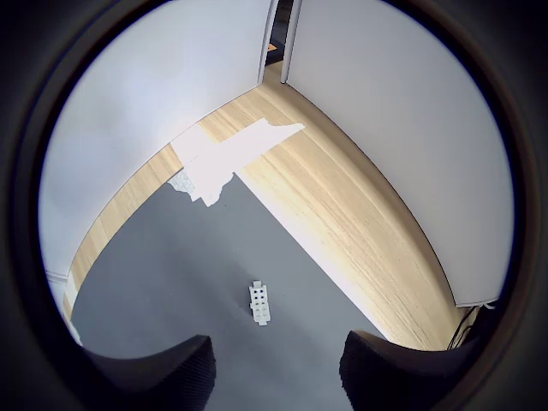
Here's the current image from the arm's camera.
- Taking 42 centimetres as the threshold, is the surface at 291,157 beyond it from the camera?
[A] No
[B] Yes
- A
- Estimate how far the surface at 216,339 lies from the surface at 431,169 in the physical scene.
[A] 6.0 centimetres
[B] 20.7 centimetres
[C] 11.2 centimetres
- B
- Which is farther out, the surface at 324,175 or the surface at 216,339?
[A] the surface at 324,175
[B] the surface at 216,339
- A
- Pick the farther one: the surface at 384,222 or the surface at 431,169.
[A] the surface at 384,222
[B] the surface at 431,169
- A
